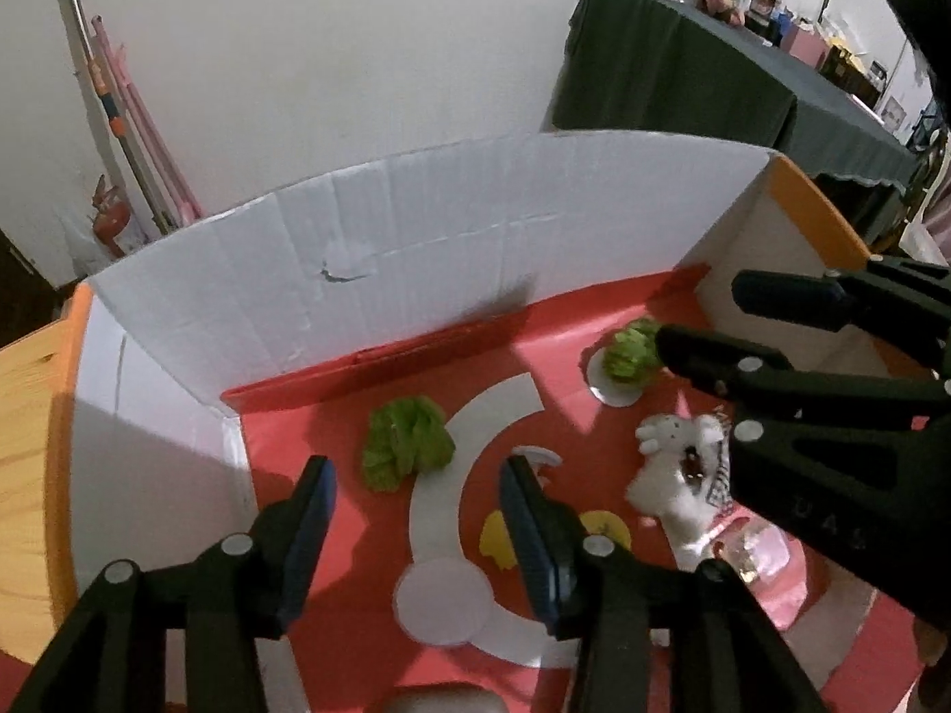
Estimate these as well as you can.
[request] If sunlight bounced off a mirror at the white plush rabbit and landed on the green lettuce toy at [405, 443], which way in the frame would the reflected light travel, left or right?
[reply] left
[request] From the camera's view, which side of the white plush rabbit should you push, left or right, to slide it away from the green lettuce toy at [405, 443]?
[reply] left
